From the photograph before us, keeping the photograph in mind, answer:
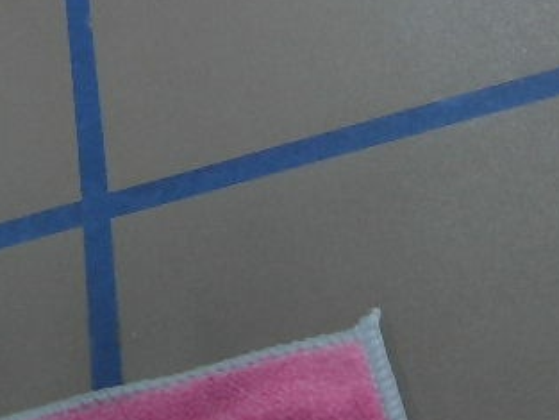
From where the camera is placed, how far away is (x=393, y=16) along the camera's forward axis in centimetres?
29.6

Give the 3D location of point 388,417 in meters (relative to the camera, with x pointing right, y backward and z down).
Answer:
(0.031, -0.237, 0.058)

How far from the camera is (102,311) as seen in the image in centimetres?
27.1

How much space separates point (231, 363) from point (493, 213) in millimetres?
93

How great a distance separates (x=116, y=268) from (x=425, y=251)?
10.1 centimetres

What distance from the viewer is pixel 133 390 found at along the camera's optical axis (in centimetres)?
25.4

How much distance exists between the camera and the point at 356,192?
10.64 inches

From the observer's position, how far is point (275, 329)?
0.841 ft

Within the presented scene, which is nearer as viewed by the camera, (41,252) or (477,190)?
(477,190)

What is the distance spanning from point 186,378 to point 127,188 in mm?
73

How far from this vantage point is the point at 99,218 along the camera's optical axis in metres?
0.286

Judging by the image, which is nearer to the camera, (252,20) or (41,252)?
(41,252)

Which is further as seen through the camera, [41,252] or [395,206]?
[41,252]

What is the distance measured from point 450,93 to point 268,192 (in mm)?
70

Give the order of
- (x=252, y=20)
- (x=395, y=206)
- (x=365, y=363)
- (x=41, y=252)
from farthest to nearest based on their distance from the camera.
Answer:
(x=252, y=20), (x=41, y=252), (x=395, y=206), (x=365, y=363)

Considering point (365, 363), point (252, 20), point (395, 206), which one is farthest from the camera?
point (252, 20)

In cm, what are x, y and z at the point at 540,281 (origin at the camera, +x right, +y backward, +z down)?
(7.7, -24.6, 2.1)

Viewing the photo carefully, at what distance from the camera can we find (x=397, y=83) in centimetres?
28.4

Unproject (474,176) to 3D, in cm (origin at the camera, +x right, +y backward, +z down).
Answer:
(6.2, -26.4, -1.1)

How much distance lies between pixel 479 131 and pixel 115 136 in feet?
0.424

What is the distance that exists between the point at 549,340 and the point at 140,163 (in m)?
0.147

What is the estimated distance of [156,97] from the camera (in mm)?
303

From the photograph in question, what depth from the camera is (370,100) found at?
28.3 cm
